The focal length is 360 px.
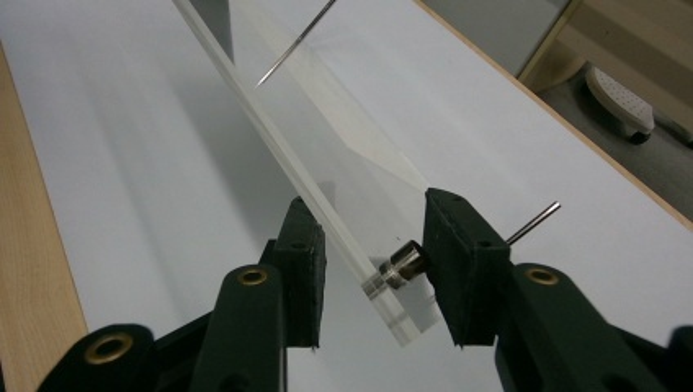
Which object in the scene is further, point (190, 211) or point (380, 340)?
point (190, 211)

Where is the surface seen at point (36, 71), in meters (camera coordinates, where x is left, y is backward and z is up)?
(0.269, -0.307, 0.108)

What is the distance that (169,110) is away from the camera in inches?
12.20

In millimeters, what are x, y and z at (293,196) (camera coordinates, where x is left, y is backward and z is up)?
(41, -282, -1)

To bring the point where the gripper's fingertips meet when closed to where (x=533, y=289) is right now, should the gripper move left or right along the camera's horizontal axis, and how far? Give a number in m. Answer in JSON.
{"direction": "right", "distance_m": 0.026}

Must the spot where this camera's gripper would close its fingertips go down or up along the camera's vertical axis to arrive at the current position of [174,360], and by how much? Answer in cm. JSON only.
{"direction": "down", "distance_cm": 2.3}

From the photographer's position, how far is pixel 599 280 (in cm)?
29.8

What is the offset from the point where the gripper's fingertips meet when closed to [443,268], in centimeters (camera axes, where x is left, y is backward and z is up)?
(-1.6, 2.3, -1.2)

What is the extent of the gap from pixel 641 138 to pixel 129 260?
1.942m

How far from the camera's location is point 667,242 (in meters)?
0.342

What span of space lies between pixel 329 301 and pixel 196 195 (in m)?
0.126

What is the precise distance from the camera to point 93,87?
1.012 feet

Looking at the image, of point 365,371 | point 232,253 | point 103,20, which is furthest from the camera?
point 103,20

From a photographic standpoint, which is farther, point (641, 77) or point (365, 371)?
point (641, 77)

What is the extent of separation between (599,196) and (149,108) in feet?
1.442

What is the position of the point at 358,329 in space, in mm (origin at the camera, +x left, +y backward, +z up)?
(-8, -230, -87)

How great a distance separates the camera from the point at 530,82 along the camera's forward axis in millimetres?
1486

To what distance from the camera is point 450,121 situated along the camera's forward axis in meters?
0.383

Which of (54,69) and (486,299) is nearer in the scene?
(486,299)

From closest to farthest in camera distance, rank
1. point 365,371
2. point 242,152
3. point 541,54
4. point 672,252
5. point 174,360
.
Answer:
point 174,360 < point 365,371 < point 242,152 < point 672,252 < point 541,54

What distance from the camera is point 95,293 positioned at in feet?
0.699

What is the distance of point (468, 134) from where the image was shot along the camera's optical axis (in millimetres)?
376

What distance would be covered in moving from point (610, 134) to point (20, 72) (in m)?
1.908

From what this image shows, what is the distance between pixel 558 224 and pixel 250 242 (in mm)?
273

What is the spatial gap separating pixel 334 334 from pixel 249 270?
6.73 inches

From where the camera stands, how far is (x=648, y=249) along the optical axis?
332mm

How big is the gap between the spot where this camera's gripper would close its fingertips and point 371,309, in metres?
0.146
